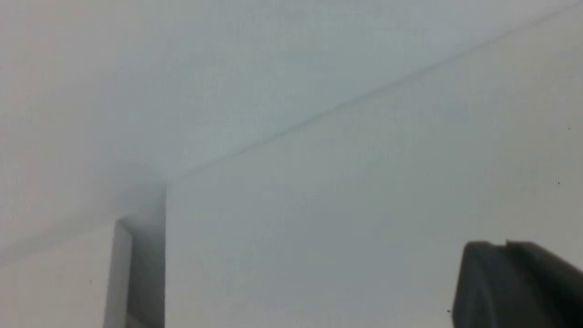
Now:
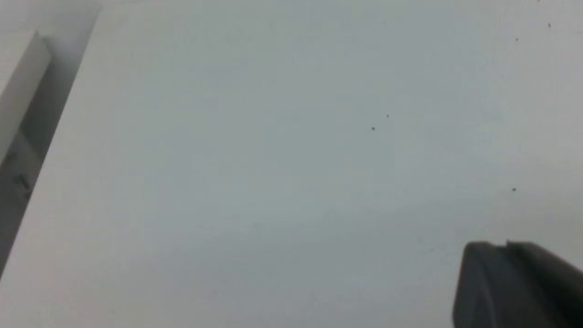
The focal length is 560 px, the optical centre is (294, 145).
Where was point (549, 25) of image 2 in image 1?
out of view
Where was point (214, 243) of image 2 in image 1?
out of view
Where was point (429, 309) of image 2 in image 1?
out of view
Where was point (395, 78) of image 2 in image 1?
hidden
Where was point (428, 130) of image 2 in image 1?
hidden
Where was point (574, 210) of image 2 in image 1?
out of view
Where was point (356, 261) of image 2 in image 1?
out of view
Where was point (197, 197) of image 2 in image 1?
out of view
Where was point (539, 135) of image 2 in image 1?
out of view
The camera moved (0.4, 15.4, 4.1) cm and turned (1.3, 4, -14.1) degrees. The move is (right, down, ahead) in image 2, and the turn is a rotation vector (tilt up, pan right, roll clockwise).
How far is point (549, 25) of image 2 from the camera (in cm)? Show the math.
Match in image 1: out of view, so can't triangulate
Depth ≈ 38.5 cm
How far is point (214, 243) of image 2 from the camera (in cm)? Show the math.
Match in image 1: out of view, so can't triangulate
Depth ≈ 30.2 cm
